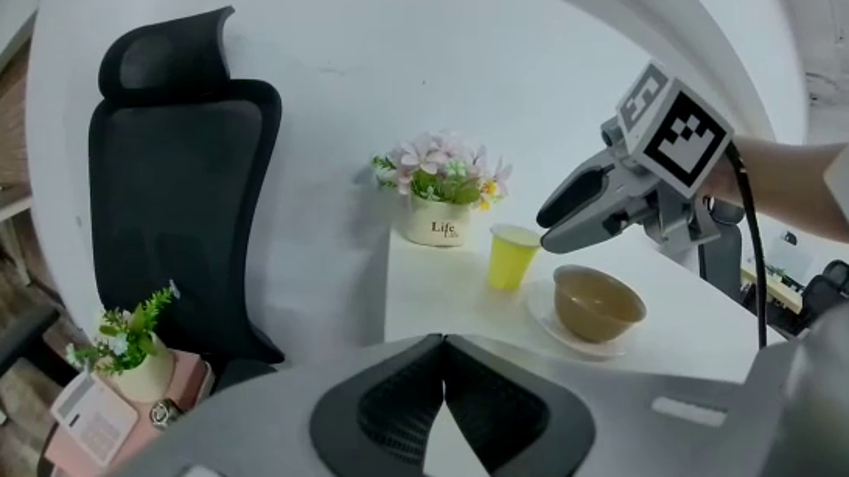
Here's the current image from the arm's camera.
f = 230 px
the little flower pot seen at column 433, row 224 depth estimate: 39.2 centimetres
the white saucer seen at column 540, row 292 observed depth: 30.4 centimetres
estimated 3D distance, the white saucer seen at column 540, row 292 to the little flower pot seen at column 433, row 224: 19.9 centimetres
the little flower pot seen at column 433, row 224 width estimate: 7.2 centimetres
true length of the cup seen at column 515, row 246: 9.1 centimetres
